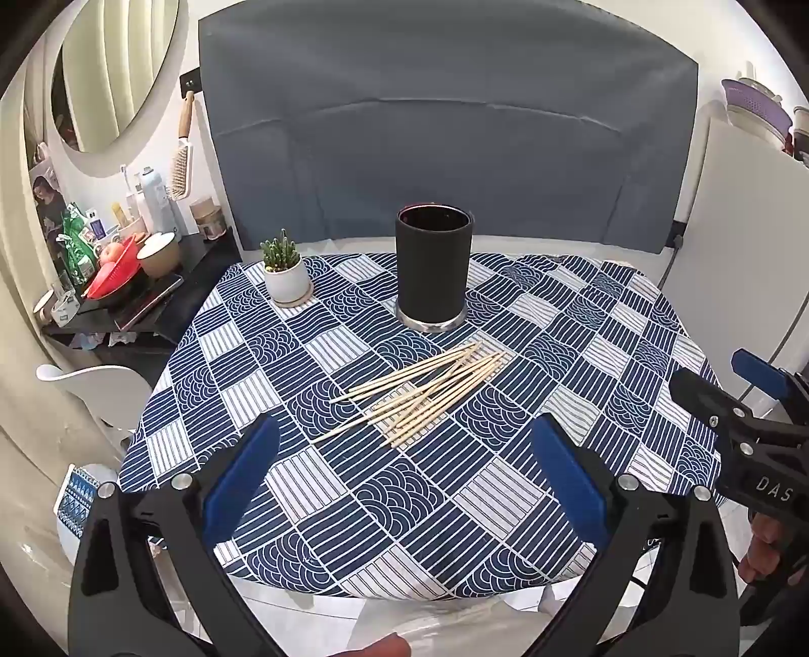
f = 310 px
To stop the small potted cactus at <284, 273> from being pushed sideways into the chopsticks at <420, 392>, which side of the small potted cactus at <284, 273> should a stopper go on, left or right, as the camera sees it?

right

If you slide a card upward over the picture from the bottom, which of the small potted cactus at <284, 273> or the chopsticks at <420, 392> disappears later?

the small potted cactus

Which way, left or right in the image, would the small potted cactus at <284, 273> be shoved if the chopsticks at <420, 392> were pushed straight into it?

left

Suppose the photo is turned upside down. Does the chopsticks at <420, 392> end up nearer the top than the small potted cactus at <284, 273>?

yes

